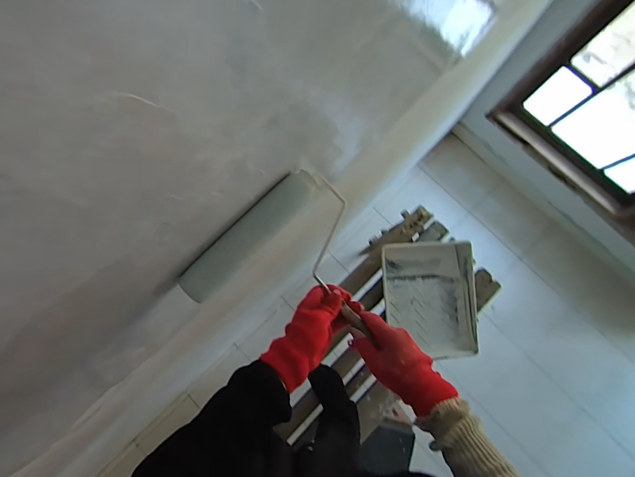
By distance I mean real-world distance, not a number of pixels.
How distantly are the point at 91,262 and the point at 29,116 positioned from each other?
16.3 cm

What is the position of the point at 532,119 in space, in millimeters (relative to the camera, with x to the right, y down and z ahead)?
(1104, -613, 1907)

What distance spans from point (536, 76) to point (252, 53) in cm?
184.7

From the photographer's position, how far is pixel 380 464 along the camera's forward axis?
1.51 meters

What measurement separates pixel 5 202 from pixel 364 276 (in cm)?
106.2

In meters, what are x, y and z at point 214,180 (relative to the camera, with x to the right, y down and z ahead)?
(-0.104, -0.059, 0.356)

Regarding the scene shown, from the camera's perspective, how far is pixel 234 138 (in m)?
0.33

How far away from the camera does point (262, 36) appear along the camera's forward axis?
0.820 ft

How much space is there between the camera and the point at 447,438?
1.365 feet

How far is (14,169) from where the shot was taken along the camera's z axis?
17.5 cm

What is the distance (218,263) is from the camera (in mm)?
507

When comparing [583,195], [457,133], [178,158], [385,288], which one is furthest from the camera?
[457,133]

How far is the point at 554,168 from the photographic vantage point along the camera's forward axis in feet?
6.41

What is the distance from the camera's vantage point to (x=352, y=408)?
3.490 ft

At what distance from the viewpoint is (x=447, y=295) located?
1.13 metres

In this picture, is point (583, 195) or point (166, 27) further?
point (583, 195)

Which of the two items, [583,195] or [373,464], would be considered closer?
[373,464]

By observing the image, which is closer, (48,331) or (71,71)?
(71,71)

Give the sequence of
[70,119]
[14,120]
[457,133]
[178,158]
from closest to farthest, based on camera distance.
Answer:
[14,120] < [70,119] < [178,158] < [457,133]

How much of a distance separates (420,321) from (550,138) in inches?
55.45

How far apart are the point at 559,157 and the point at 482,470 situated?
1960 millimetres

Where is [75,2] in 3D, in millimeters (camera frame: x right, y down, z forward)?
(-100, -97, 142)

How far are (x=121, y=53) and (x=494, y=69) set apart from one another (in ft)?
5.78
